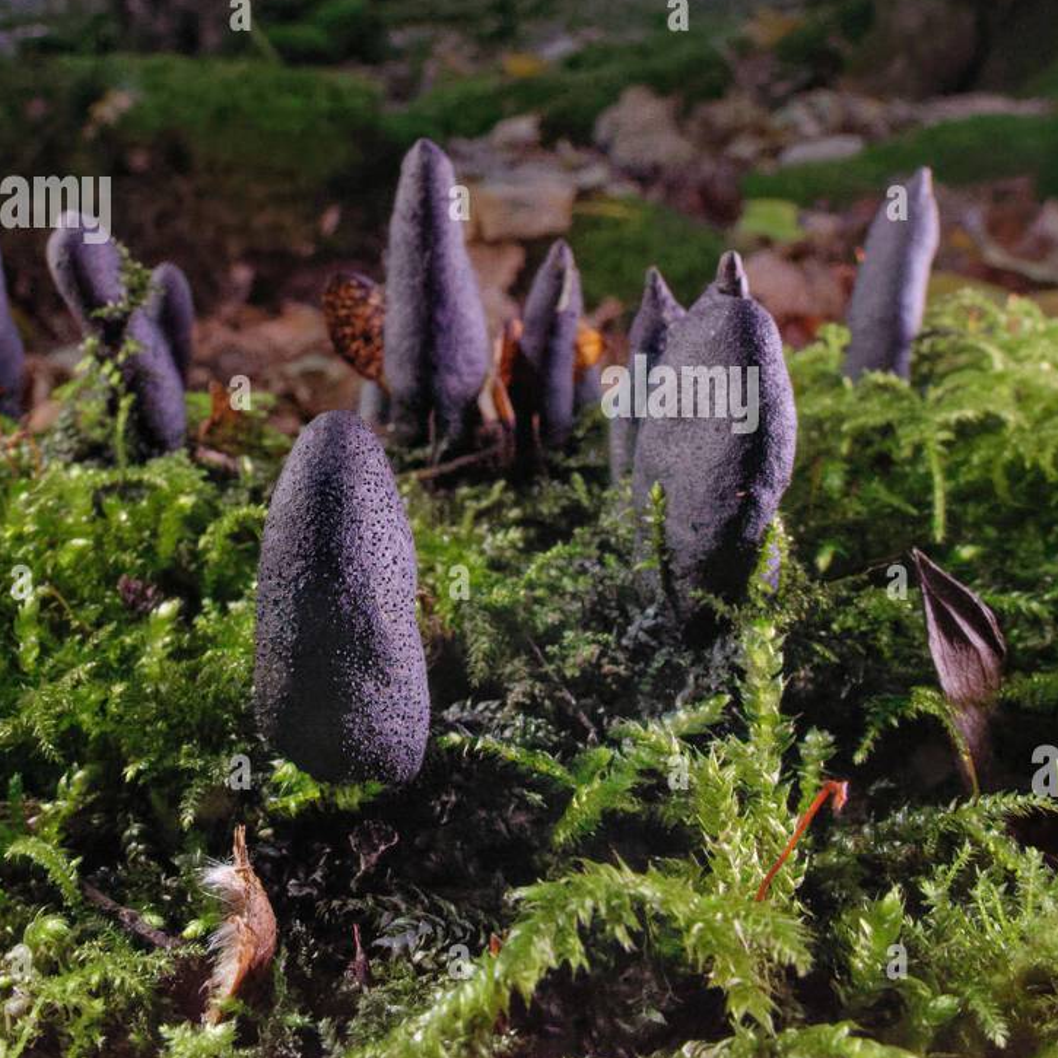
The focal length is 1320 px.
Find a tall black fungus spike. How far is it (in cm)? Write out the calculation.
Pixel: (715, 445)
Edges: (699, 632), (734, 253)
Apparent span = √((734 − 699)² + (632 − 253)²) = 381 px
Real span ≈ 4.9 cm
Distance = focal length × real span ÷ apparent span = 1320 × 4.9 ÷ 381 = 17.0 cm
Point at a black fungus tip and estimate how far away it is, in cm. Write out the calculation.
Pixel: (340, 612)
Edges: (330, 413), (349, 778)
Apparent span = √((349 − 330)² + (778 − 413)²) = 365 px
Real span ≈ 4.1 cm
Distance = focal length × real span ÷ apparent span = 1320 × 4.1 ÷ 365 = 14.8 cm
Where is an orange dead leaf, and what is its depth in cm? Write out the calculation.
Pixel: (238, 924)
Edges: (216, 1022), (244, 826)
Apparent span = √((244 − 216)² + (1022 − 826)²) = 198 px
Real span ≈ 2.2 cm
Distance = focal length × real span ÷ apparent span = 1320 × 2.2 ÷ 198 = 14.7 cm
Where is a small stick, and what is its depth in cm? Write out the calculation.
Pixel: (804, 826)
Edges: (753, 902), (842, 782)
Apparent span = √((842 − 753)² + (902 − 782)²) = 149 px
Real span ≈ 1.8 cm
Distance = focal length × real span ÷ apparent span = 1320 × 1.8 ÷ 149 = 15.9 cm
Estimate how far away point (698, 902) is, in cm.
14.2
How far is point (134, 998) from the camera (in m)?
0.144
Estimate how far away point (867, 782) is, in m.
0.177
